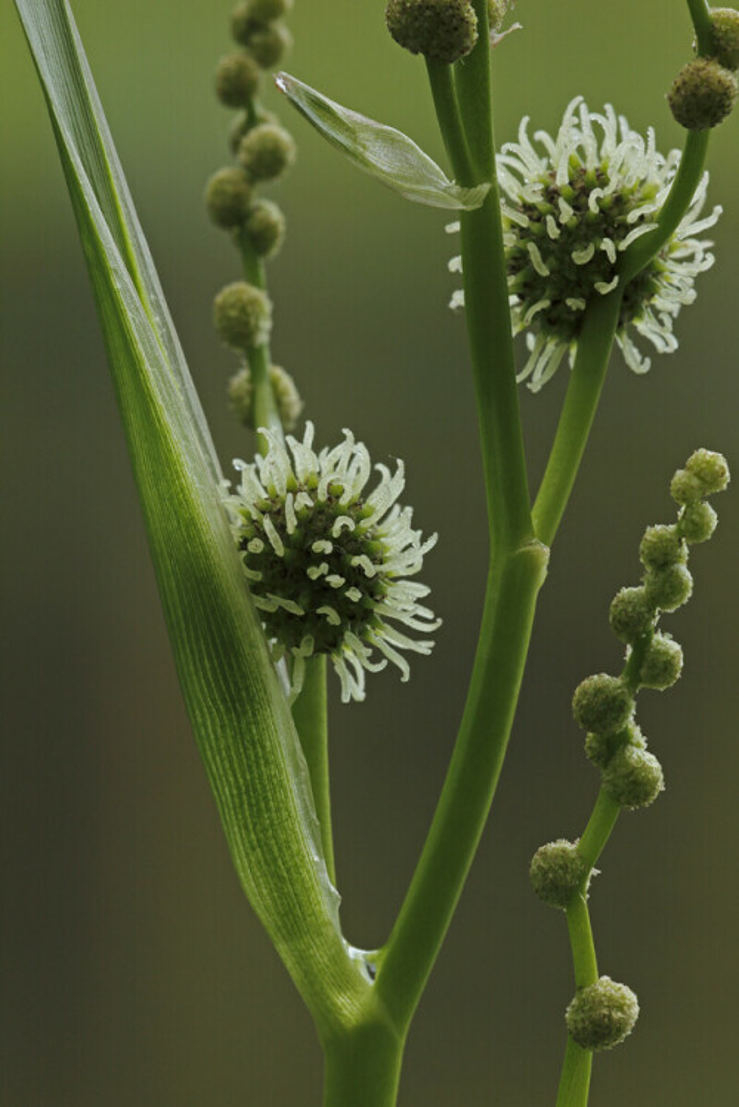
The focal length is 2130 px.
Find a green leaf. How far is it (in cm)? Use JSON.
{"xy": [380, 150], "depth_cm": 15.5}
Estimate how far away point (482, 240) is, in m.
0.156
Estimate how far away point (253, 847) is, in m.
0.158
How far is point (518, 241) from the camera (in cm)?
16.6
